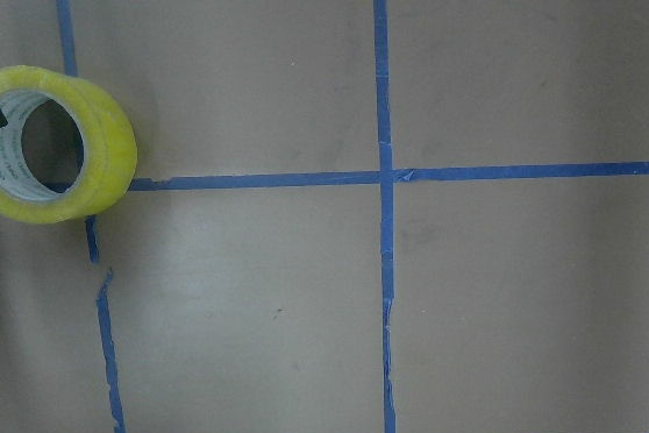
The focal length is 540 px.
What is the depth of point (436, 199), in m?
0.437
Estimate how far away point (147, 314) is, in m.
0.460
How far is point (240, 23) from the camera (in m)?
0.409
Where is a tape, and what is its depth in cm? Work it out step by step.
Position in the image: (27, 86)
Edges: (68, 77), (68, 219)
Apparent size = 219 - 77 = 142 px
Actual size ≈ 10.1 cm
Distance from the camera = focal length · actual size / apparent size = 540 · 10.1 / 142 = 38.4 cm
